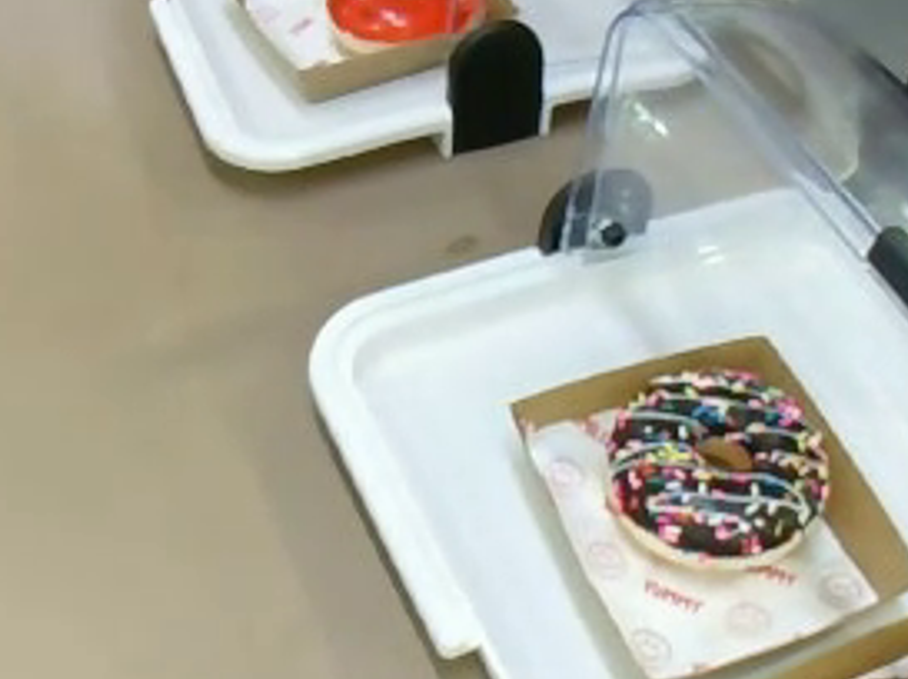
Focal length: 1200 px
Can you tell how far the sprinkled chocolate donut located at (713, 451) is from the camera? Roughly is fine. about 50 cm
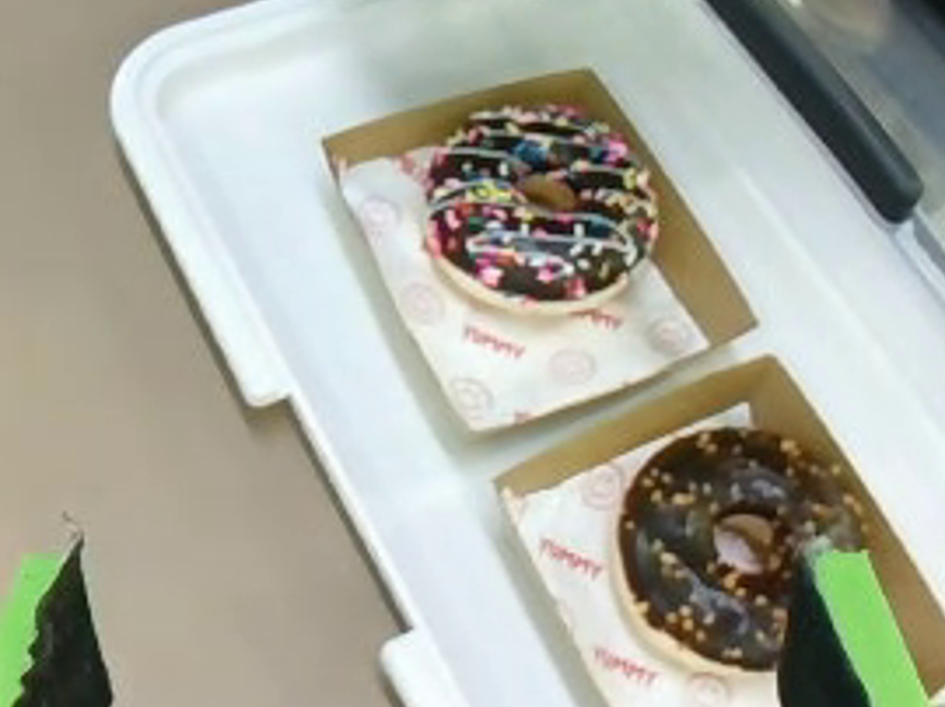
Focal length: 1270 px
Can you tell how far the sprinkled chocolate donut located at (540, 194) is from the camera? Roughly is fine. about 50 cm
